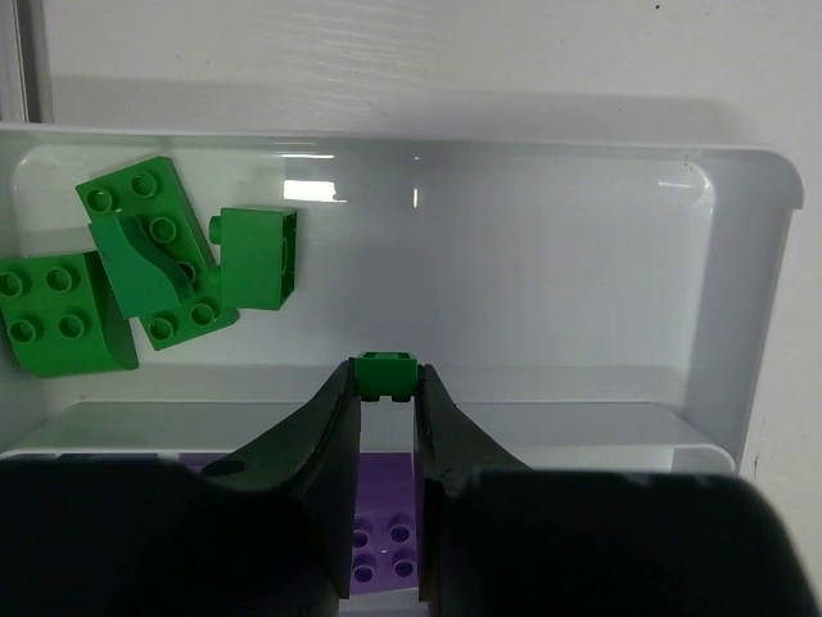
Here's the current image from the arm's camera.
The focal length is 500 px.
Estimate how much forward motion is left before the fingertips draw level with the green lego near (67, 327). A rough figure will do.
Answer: 0.02 metres
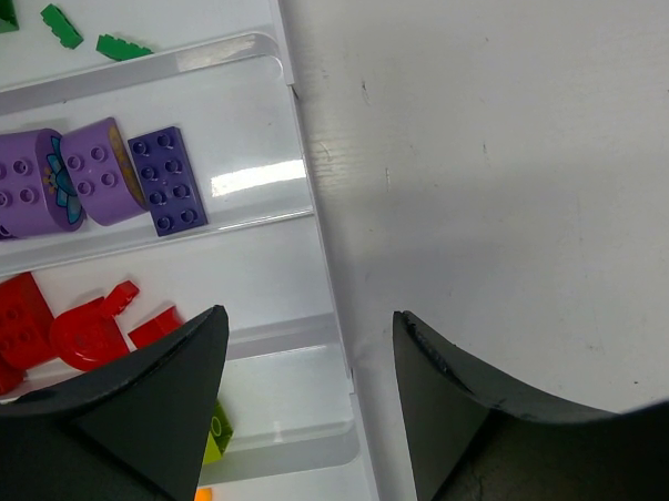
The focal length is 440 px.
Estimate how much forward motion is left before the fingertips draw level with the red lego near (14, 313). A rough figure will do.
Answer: 0.07 metres
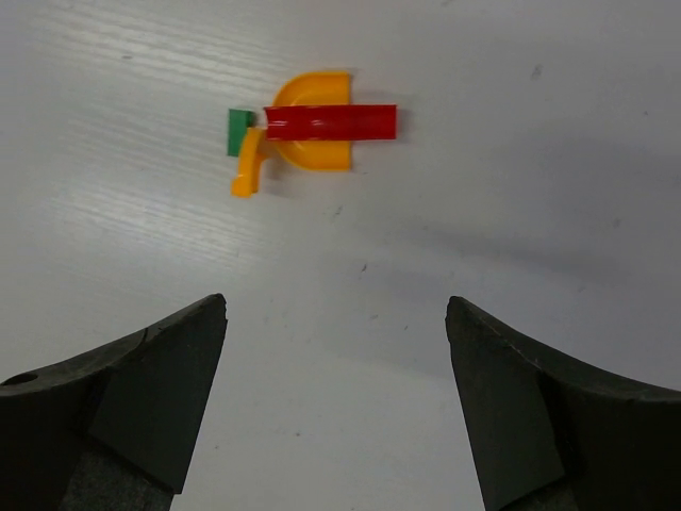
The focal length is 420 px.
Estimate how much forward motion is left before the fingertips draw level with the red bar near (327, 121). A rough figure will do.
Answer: 0.09 metres
